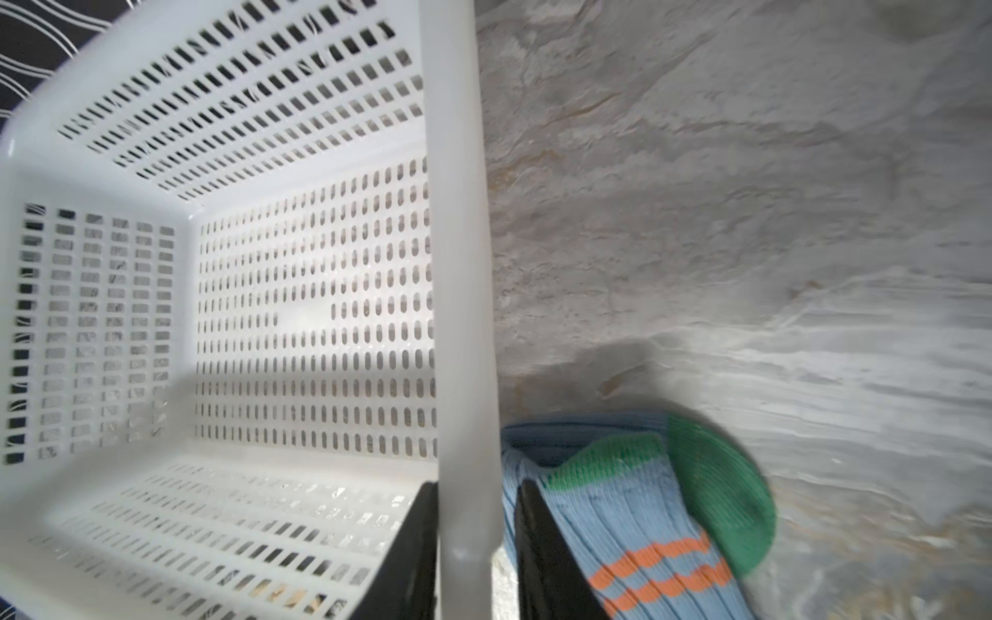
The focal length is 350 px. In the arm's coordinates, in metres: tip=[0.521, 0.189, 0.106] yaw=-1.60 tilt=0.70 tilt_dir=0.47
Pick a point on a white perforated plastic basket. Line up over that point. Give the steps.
White perforated plastic basket: at (246, 315)
Spot straight below the gripper: (485, 503)
Gap right in the picture ≈ -0.231 m
Gap up in the picture ≈ 0.066 m
Picture right, in the arm's axes = (cos(yaw), sin(yaw)) = (cos(-1.60), sin(-1.60)) = (-0.029, -1.000)
Picture up, in the arm's axes = (-sin(yaw), cos(yaw)) = (1.000, -0.029)
Move = gap right × picture right + gap up × picture up = -0.231 × (-0.029, -1.000) + 0.066 × (1.000, -0.029) = (0.073, 0.229) m
New position = tip + move = (0.521, 0.189) + (0.073, 0.229) = (0.594, 0.418) m
Distance to move = √(0.073² + 0.229²) = 0.240 m
Lined up before moving (within 0.02 m)? 0.240 ≥ 0.02, so no
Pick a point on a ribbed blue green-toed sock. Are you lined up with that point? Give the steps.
Ribbed blue green-toed sock: at (652, 564)
Spot straight below the gripper: (485, 503)
Gap right in the picture ≈ 0.043 m
Gap up in the picture ≈ -0.046 m
Picture right, in the arm's axes = (cos(yaw), sin(yaw)) = (cos(-1.60), sin(-1.60)) = (-0.029, -1.000)
Picture up, in the arm's axes = (-sin(yaw), cos(yaw)) = (1.000, -0.029)
Move = gap right × picture right + gap up × picture up = 0.043 × (-0.029, -1.000) + (-0.046) × (1.000, -0.029) = (-0.047, -0.042) m
New position = tip + move = (0.521, 0.189) + (-0.047, -0.042) = (0.474, 0.147) m
Distance to move = √((-0.047)² + (-0.042)²) = 0.063 m
Lined up (within 0.02 m)? 0.063 ≥ 0.02, so no
